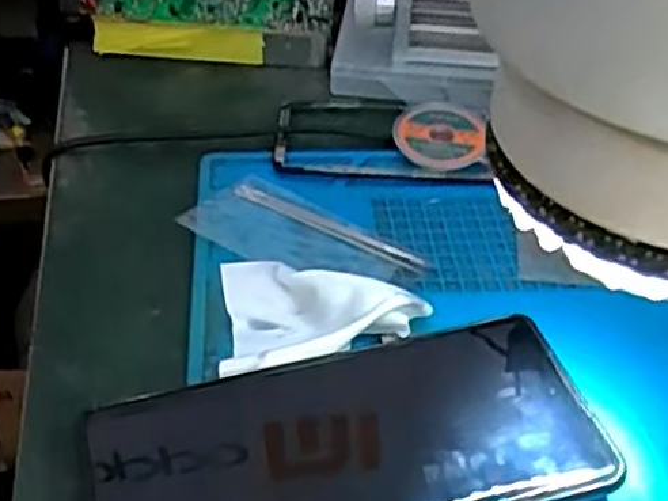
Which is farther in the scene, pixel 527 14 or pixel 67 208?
pixel 67 208

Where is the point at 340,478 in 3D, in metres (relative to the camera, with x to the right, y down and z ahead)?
(0.002, 0.073, 0.280)

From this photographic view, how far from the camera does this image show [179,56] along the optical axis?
504 mm

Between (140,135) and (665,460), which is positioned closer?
(665,460)

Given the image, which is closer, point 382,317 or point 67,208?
point 382,317

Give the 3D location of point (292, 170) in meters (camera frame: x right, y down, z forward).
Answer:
(-0.021, -0.038, 0.421)

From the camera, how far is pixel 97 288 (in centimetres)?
36.9

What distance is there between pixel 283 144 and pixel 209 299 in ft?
0.378

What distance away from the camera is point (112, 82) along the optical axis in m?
0.485

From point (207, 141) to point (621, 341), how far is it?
0.214 m

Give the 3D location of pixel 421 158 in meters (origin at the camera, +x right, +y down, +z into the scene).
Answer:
(0.041, -0.044, 0.422)

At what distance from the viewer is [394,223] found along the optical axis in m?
0.395

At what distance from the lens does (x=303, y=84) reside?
492 millimetres

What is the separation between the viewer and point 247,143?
0.437m

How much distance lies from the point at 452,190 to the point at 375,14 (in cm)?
12.5

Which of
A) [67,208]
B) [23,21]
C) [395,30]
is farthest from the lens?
[23,21]

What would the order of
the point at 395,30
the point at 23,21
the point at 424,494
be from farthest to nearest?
the point at 23,21
the point at 395,30
the point at 424,494

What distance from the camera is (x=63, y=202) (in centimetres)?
40.4

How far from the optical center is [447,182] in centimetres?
41.5

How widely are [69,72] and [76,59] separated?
0.020 meters

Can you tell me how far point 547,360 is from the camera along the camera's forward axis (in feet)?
1.022

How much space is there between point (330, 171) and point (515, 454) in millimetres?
181

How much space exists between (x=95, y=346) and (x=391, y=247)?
0.131 metres
